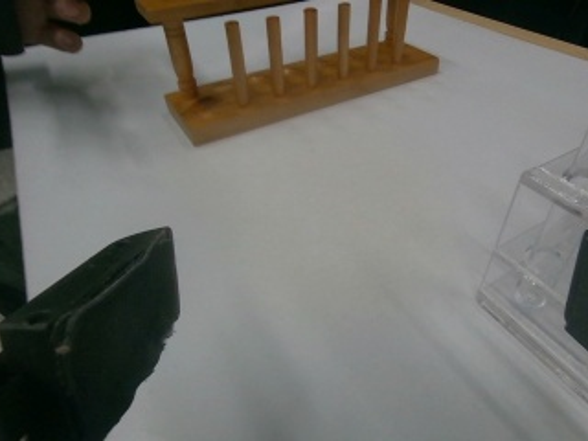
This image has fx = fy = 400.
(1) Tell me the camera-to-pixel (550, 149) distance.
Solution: about 26.5 centimeters
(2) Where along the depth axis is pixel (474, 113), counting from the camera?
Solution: about 31.0 centimeters
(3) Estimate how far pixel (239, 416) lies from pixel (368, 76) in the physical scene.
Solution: about 28.5 centimeters
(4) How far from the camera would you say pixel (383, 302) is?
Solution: about 18.1 centimeters
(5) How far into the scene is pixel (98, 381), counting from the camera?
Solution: about 6.4 centimeters
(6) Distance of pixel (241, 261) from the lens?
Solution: about 20.8 centimeters
